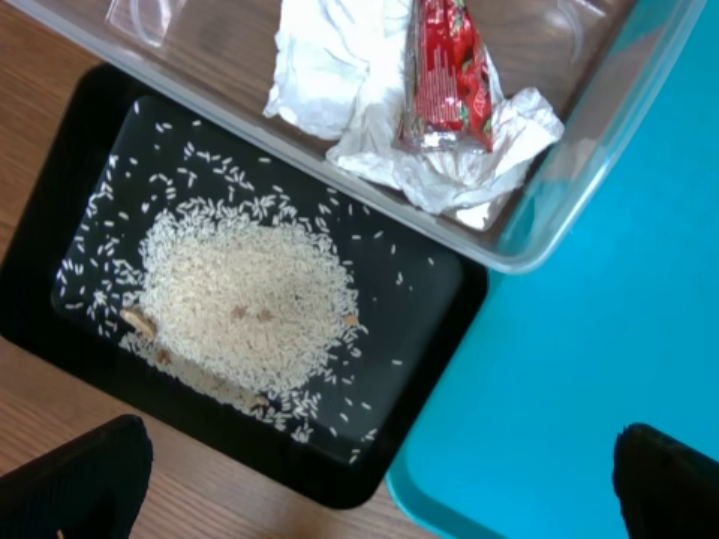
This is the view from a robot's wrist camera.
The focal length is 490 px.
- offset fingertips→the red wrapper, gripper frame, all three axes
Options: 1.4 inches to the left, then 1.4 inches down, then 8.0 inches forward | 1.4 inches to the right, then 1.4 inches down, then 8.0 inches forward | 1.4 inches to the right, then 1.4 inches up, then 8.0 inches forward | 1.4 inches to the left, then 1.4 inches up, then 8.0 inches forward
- 1.4 inches to the right, then 1.4 inches up, then 8.0 inches forward
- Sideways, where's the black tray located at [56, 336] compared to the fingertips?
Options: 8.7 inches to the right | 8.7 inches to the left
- 8.7 inches to the left
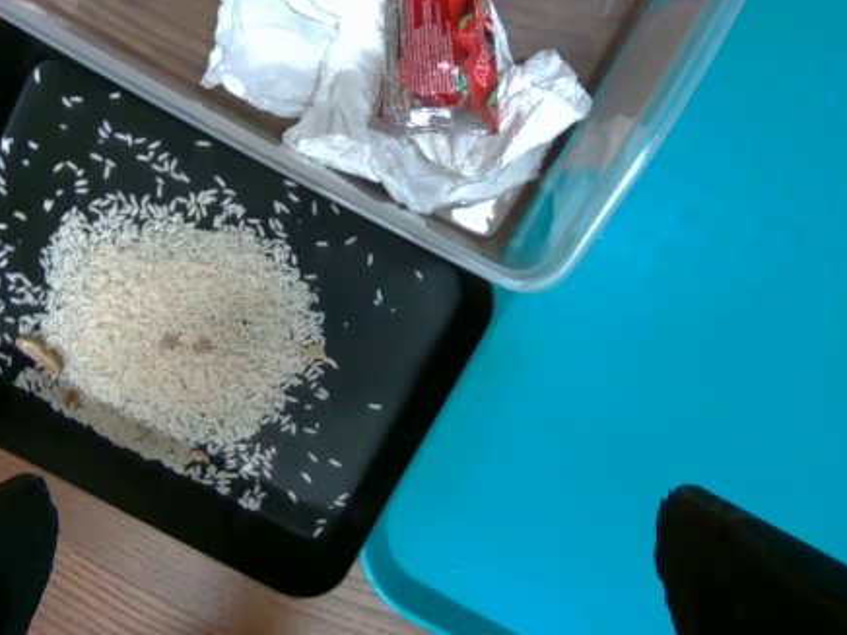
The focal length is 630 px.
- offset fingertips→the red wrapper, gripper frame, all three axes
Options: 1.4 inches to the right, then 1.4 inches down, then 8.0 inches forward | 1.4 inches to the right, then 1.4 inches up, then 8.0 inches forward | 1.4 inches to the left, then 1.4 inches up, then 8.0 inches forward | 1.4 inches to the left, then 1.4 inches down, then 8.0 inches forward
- 1.4 inches to the right, then 1.4 inches up, then 8.0 inches forward
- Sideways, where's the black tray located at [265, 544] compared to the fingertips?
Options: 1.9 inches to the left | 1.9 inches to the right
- 1.9 inches to the left
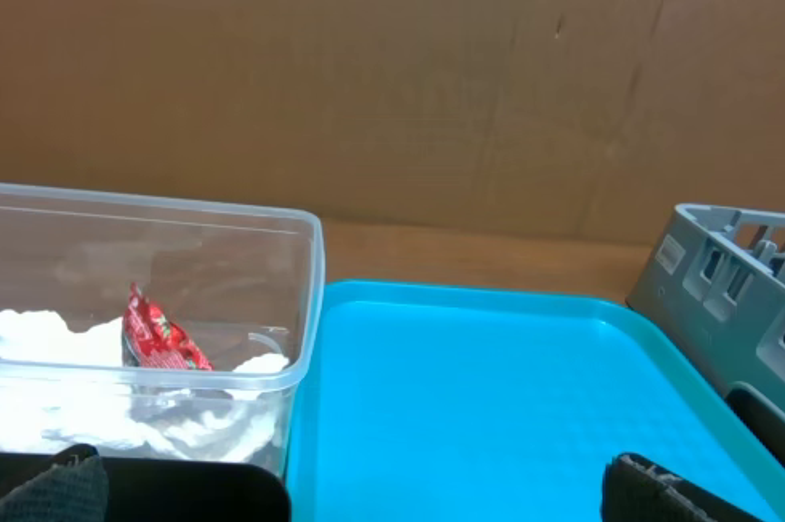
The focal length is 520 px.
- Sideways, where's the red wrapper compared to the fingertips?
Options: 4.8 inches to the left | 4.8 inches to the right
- 4.8 inches to the left
